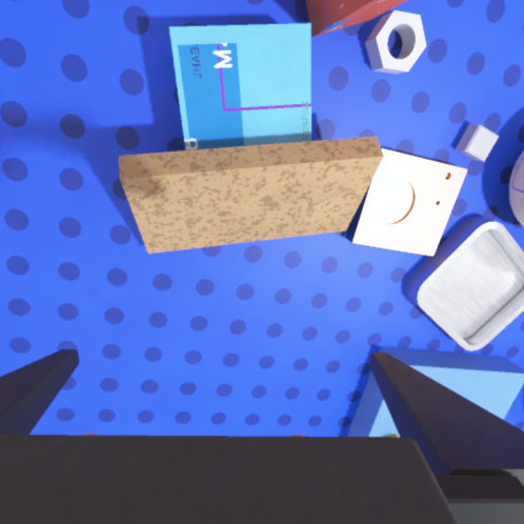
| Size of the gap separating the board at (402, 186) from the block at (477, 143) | 1.0 cm |
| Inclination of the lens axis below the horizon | 67° |
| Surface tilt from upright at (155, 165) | 42° |
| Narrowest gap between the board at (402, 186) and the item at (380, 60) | 5.0 cm |
